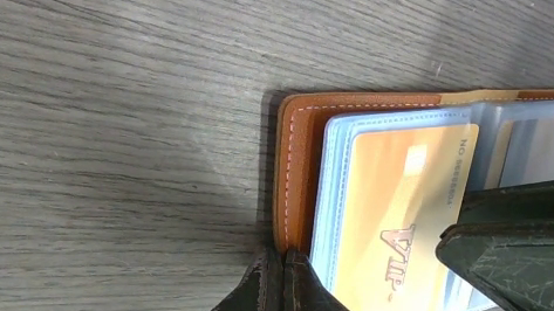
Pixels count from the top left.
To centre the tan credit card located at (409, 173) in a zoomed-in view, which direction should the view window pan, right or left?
right
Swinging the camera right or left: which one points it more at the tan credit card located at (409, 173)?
right
